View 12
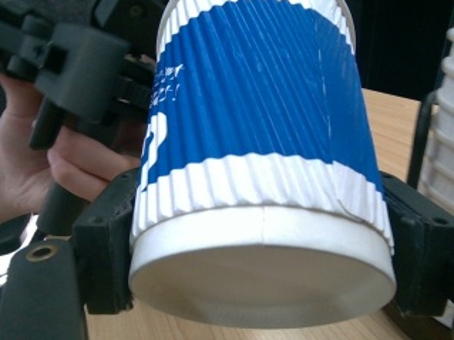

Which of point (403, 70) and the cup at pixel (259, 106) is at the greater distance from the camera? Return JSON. {"value": "point (403, 70)"}
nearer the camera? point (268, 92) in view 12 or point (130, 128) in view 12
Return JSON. {"value": "point (268, 92) in view 12"}
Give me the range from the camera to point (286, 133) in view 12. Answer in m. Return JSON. {"value_m": 0.061}
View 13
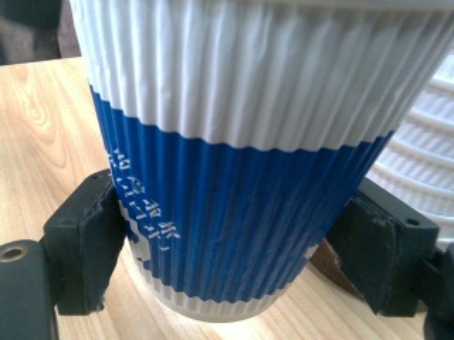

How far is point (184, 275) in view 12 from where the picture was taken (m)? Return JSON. {"value_m": 0.062}
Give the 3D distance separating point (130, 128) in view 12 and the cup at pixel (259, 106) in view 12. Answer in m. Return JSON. {"value_m": 0.134}
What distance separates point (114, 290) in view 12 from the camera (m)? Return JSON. {"value_m": 0.067}
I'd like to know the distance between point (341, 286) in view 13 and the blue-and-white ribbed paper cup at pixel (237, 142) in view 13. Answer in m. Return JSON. {"value_m": 0.167}
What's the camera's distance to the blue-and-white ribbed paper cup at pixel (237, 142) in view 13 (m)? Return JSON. {"value_m": 0.048}
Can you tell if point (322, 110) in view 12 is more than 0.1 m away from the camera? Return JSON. {"value": false}
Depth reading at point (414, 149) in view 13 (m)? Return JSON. {"value_m": 0.143}
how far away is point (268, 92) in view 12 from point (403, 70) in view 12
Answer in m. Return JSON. {"value_m": 1.593}
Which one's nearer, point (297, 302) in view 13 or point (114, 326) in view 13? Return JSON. {"value": "point (114, 326) in view 13"}
